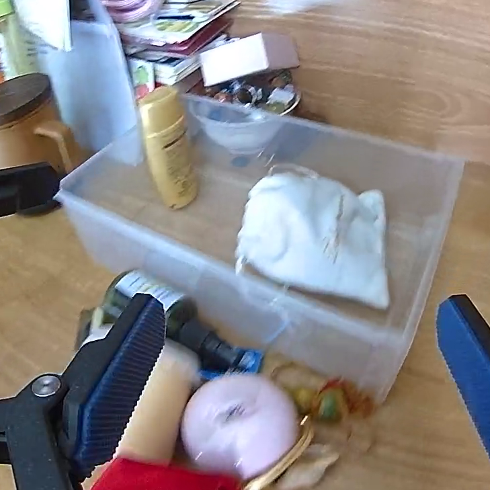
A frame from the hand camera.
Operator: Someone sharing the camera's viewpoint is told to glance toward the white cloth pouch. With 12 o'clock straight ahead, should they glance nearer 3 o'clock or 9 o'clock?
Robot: 3 o'clock
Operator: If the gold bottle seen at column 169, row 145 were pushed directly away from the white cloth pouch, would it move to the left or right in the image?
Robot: left
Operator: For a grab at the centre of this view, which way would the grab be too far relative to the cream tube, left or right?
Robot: right
